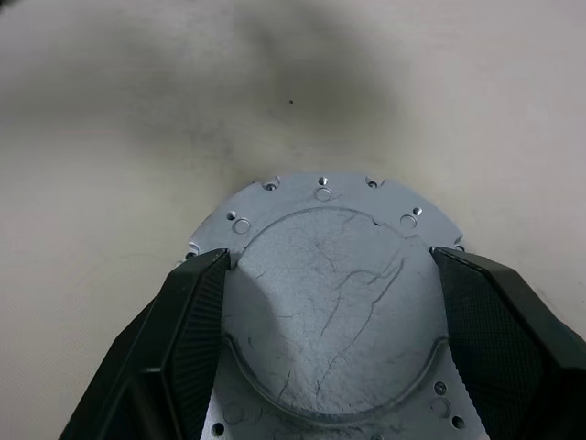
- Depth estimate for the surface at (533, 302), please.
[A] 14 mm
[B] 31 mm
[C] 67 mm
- [C] 67 mm
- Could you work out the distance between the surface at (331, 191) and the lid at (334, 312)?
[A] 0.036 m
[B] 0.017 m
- [A] 0.036 m
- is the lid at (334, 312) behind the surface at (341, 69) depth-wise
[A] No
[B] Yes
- [A] No
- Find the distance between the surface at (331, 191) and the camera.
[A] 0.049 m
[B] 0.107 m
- [B] 0.107 m
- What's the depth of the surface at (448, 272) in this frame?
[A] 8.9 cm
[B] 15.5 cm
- [A] 8.9 cm
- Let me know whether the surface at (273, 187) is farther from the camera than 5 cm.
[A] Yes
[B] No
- [A] Yes
